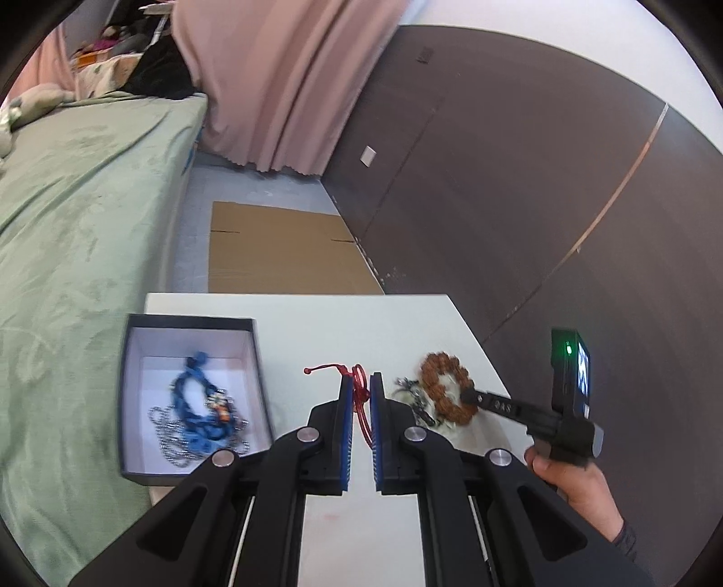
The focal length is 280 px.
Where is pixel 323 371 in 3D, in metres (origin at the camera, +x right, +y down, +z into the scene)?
(-0.038, 0.063, 0.273)

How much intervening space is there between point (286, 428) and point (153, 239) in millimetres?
326

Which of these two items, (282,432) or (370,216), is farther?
(370,216)

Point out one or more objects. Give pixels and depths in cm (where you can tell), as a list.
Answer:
- silver chain (170, 434)
- dark wall (520, 203): 65.2 cm
- green cover (72, 235)
- red cord bracelet (357, 393)
- white table (316, 325): 30.8 cm
- black box (190, 323): 18.3 cm

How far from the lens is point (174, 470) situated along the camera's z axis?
0.14 meters

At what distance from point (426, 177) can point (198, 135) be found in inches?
38.00

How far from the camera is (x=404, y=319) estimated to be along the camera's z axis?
1.252 feet

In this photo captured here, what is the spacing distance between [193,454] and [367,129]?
4.935 ft

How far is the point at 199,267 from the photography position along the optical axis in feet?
2.74

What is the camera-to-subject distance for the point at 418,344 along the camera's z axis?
360 millimetres

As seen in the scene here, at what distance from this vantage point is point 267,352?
25.8 cm

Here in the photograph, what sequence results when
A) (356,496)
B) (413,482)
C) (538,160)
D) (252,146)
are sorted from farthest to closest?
1. (252,146)
2. (538,160)
3. (356,496)
4. (413,482)

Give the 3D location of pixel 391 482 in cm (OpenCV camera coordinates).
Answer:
(0.8, 4.6, 6.3)

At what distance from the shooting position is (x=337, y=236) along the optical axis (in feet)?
4.31

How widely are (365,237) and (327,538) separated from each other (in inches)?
48.59

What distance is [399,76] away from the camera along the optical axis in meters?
1.00

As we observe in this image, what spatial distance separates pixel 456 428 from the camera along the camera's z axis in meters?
0.29

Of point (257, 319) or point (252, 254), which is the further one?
point (252, 254)
